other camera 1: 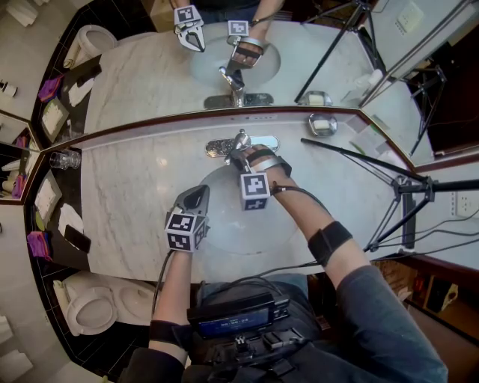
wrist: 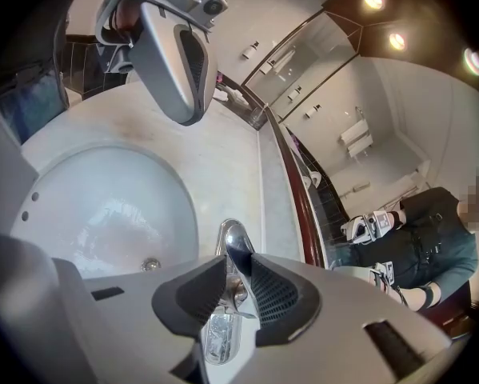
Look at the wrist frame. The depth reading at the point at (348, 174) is 51.0 inches.
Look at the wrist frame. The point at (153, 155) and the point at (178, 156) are 2.2 inches apart.
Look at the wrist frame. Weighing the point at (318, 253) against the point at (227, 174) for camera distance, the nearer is the point at (318, 253).
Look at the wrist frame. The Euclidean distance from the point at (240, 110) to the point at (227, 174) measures 25.3 inches.
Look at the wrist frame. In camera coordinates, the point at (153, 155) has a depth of 8.6 inches.
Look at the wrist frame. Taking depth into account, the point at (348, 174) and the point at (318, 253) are 69.7 inches apart.
